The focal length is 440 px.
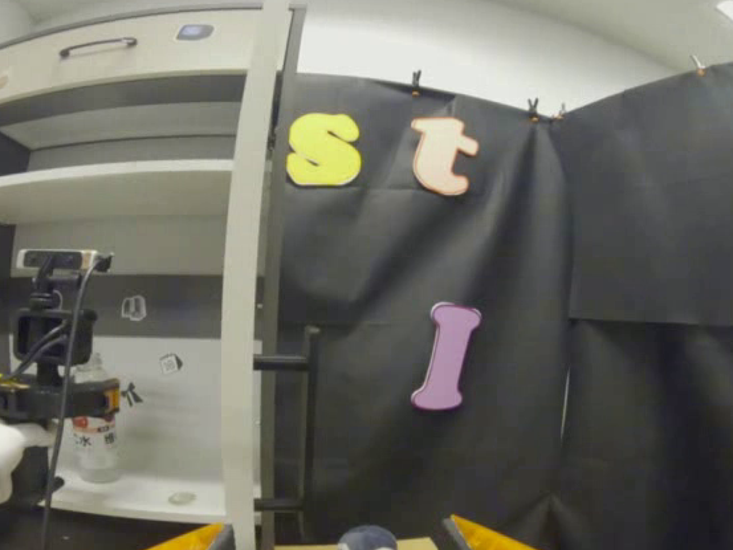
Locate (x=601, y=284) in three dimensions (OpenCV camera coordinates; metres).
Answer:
(0.596, -0.004, 0.965)

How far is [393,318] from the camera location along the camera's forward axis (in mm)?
949

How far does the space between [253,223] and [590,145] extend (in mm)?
1140

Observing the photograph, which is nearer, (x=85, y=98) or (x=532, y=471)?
(x=85, y=98)

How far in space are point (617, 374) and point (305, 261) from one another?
813mm

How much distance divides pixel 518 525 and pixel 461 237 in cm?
90.8

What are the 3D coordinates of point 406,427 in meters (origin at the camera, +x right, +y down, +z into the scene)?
(0.098, 0.395, 0.916)

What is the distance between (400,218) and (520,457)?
0.757 meters

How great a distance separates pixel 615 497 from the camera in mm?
796

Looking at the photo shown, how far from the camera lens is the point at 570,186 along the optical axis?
1.081m

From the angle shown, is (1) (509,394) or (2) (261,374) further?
(1) (509,394)

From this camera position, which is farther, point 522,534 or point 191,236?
point 522,534

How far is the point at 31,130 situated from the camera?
0.497m

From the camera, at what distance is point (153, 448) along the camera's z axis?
54.3cm

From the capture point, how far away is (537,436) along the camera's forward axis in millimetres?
982

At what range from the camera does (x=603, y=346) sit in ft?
3.098

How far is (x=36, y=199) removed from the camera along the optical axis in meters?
0.433

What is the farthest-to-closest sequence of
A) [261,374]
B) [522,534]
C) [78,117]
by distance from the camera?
1. [522,534]
2. [78,117]
3. [261,374]

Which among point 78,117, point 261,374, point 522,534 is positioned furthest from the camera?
point 522,534

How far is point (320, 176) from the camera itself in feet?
3.202

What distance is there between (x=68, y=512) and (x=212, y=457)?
0.365 meters

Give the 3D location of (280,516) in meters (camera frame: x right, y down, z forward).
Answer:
(-0.195, 0.625, 0.812)

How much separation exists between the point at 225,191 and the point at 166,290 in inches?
8.46
